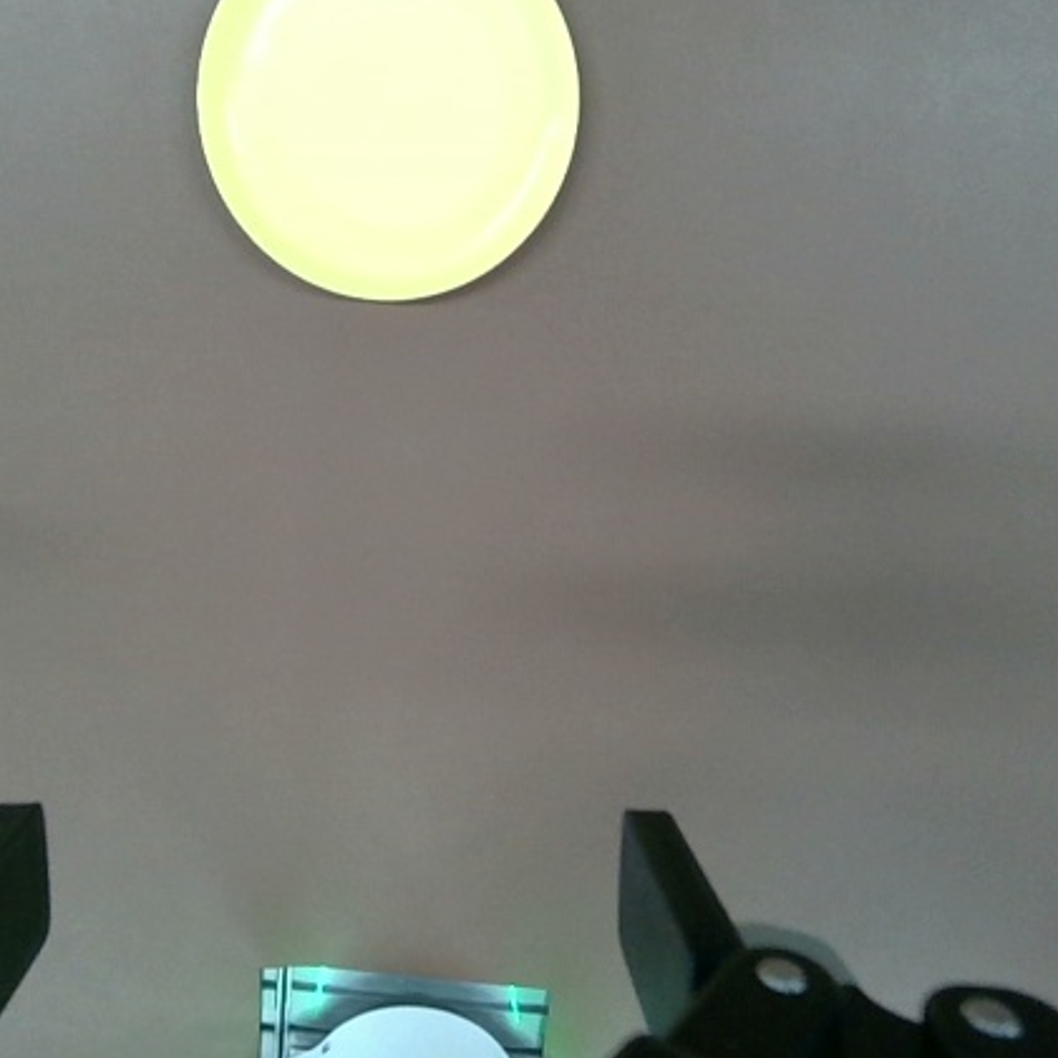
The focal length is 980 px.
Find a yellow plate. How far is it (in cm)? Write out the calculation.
Location: (389, 104)
Opposite edges: (197, 96), (578, 96)
Span in pixels = 578 − 197 = 381 px
Physical span ≈ 18.6 cm
Depth = focal length × physical span / span in pixels = 980 × 18.6 / 381 = 47.8 cm
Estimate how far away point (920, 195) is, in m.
0.49
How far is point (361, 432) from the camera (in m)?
0.54
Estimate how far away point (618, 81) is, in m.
0.48
